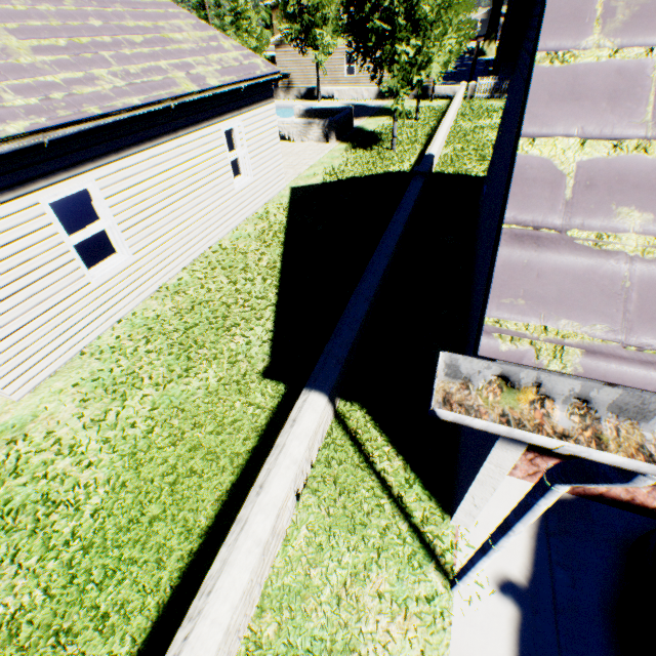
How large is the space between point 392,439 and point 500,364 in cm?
362

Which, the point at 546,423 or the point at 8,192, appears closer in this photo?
the point at 546,423

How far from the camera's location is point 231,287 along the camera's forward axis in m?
7.57

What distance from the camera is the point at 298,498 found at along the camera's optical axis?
4.03 meters

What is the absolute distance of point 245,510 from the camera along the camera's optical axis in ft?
10.7

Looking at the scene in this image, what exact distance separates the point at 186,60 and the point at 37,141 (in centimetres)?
467

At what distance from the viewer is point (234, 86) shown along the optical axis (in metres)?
8.47

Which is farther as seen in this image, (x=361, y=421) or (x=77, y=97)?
(x=77, y=97)

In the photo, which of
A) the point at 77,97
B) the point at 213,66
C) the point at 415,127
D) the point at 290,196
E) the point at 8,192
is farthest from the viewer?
the point at 415,127

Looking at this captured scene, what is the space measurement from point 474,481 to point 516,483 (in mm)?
1519

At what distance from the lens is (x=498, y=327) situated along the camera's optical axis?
43.9 inches

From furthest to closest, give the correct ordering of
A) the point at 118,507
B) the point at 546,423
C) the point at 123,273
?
the point at 123,273 → the point at 118,507 → the point at 546,423

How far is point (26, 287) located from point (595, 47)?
23.1 ft

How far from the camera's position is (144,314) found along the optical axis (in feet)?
23.1

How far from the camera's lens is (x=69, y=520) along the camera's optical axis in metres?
3.99

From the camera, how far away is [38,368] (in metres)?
5.62

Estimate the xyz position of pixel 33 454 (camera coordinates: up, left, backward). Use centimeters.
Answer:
(-182, 424, -472)

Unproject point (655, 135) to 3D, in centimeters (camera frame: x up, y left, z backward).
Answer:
(64, -109, -109)

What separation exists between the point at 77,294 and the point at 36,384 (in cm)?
168

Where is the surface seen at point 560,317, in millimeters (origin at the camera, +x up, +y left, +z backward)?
(35, -759, -1072)

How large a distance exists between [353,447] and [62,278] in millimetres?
5681

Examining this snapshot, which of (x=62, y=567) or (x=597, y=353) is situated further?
(x=62, y=567)

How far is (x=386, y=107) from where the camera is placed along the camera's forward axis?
23812 mm
